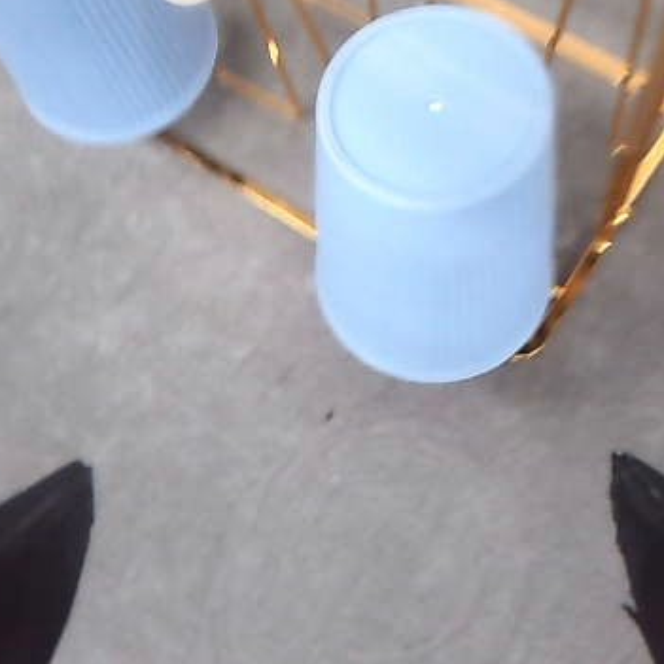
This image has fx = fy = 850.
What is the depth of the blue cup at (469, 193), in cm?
21.5
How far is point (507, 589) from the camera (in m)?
0.304
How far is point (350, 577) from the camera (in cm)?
31.3
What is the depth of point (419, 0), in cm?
37.9
